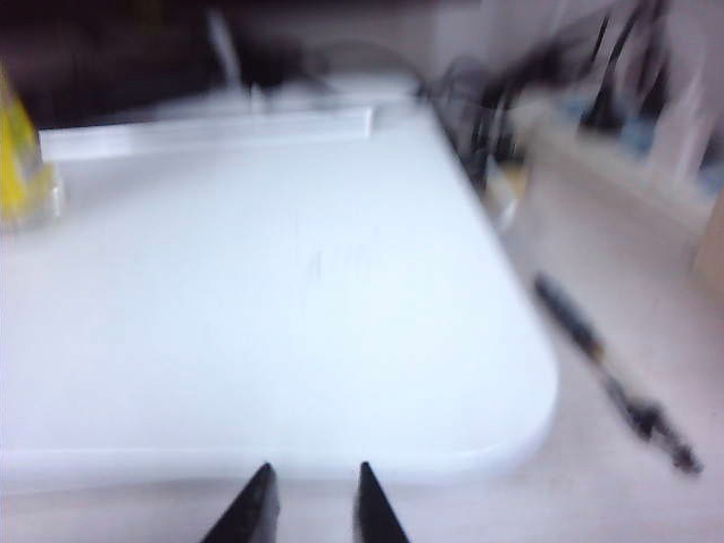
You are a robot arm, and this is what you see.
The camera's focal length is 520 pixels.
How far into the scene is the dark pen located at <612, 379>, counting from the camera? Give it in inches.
10.5 inches.
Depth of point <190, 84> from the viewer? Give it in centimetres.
48.8 centimetres.
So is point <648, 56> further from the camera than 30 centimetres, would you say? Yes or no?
Yes.
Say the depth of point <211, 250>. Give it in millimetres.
289 millimetres.
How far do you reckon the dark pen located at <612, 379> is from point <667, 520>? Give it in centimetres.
7.5 centimetres.
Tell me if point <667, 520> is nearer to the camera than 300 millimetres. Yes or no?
Yes.
